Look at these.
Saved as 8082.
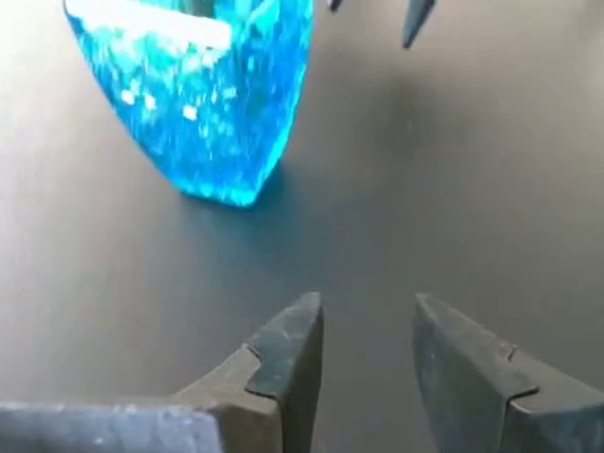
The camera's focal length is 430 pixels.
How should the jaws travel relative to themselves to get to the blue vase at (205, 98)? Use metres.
0.055 metres left, 0.051 metres up, 0.059 metres forward
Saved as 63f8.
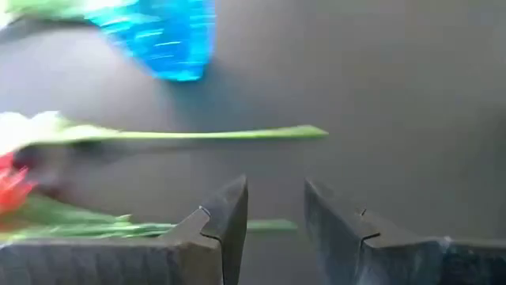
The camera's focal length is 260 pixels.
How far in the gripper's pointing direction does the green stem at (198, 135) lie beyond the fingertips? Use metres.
0.140 metres
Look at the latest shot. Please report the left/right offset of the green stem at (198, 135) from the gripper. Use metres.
0.066 metres left
